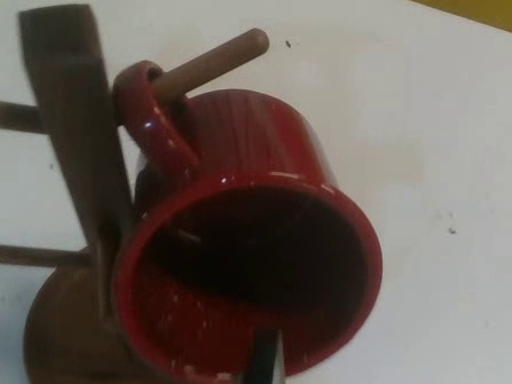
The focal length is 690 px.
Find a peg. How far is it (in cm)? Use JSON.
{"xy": [210, 64], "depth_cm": 24.6}
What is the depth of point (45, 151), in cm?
55.2
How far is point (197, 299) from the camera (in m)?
0.32
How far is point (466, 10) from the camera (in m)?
1.01
